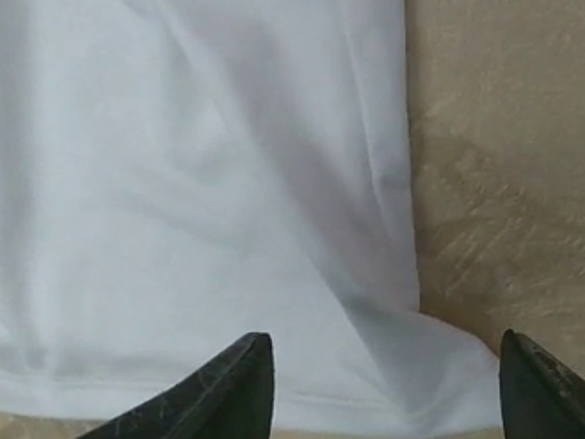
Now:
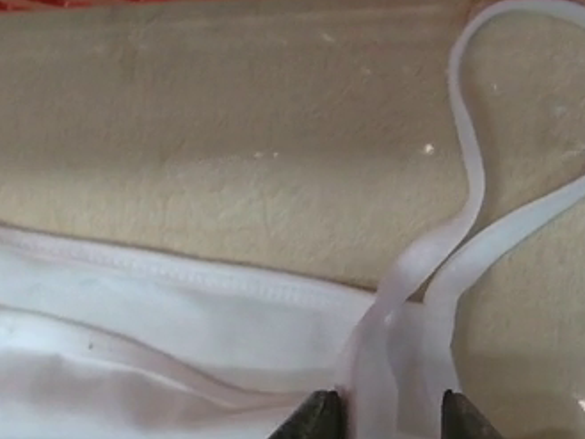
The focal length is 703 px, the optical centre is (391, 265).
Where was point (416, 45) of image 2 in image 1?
out of view
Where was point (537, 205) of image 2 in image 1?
out of view
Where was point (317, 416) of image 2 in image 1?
on the gripper
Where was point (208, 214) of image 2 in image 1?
out of view
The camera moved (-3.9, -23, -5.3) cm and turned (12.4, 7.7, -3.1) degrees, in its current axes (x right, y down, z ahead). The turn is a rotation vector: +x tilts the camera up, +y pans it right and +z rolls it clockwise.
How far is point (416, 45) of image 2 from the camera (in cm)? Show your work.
Same point in image 1: out of view, so can't triangulate
Depth by eye ≈ 15.6 cm
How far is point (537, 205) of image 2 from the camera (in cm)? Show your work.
Same point in image 1: out of view, so can't triangulate
Depth by eye ≈ 16.1 cm
